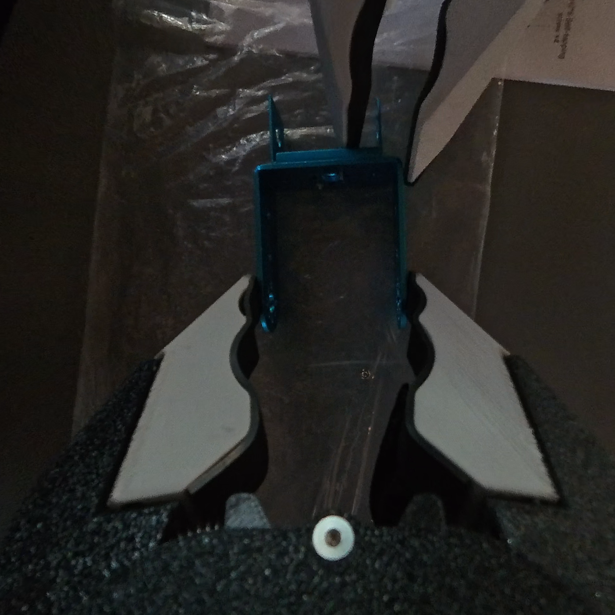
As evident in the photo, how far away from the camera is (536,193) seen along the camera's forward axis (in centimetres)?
14.3

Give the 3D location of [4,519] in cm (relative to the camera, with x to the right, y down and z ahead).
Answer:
(-14.2, 10.1, 18.1)

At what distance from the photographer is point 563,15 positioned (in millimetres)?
142

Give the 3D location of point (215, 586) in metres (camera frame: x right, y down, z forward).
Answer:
(-0.012, 0.037, 0.047)

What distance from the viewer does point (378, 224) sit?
15.5 cm

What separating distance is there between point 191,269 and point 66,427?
0.313 ft

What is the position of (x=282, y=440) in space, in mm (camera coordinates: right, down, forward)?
(-10, 60, 160)

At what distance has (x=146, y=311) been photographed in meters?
0.17

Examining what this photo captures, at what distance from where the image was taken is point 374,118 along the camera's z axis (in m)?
0.15

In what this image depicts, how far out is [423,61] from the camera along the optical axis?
0.15 m

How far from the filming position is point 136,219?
6.81 inches

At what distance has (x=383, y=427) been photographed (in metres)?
0.15

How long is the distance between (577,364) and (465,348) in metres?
0.09

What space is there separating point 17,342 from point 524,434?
21.4cm

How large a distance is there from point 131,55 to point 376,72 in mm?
114

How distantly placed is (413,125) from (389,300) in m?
0.07

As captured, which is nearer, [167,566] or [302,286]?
[167,566]

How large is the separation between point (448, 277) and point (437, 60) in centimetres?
7.9

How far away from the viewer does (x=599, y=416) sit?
0.14m
